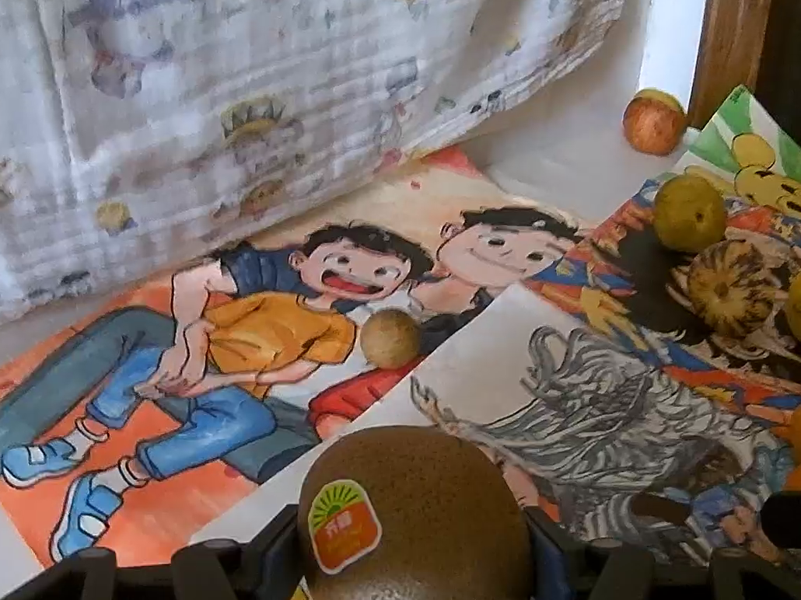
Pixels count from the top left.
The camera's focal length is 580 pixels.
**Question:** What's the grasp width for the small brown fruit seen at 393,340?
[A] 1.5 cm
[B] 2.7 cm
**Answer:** [B]

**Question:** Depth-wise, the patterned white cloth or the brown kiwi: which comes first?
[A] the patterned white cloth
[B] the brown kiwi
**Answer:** [B]

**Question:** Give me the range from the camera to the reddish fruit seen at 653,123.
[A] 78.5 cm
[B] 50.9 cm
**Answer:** [B]

